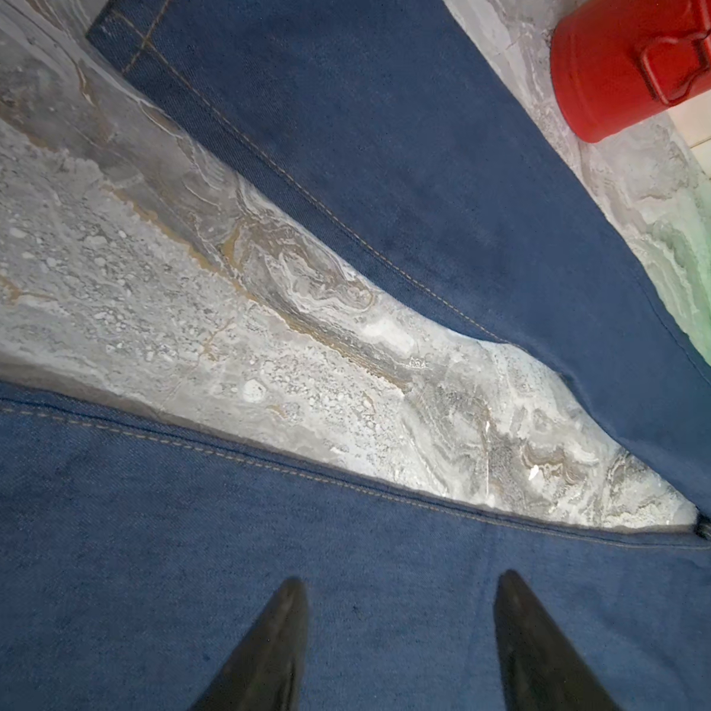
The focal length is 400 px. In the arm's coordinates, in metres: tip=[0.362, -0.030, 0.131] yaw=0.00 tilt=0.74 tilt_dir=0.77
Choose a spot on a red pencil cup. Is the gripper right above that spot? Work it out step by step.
Red pencil cup: pixel (639, 55)
Spot straight below the gripper: (261, 485)
Error right in the picture: about 0.218 m
Error up in the picture: about 0.243 m
Picture right, in the arm's axes = (cos(yaw), sin(yaw)) = (cos(0.00), sin(0.00)) = (1.000, 0.000)
Picture up, in the arm's axes = (-sin(yaw), cos(yaw)) = (0.000, 1.000)
Move = error right * picture right + error up * picture up = 0.218 * (1.000, 0.000) + 0.243 * (0.000, 1.000) = (0.218, 0.243) m
Target = tip + move = (0.362, -0.030) + (0.218, 0.243) = (0.580, 0.213) m
Distance to move = sqrt(0.218^2 + 0.243^2) = 0.326 m
Lined up (within 0.02 m)? 0.326 >= 0.02, so no
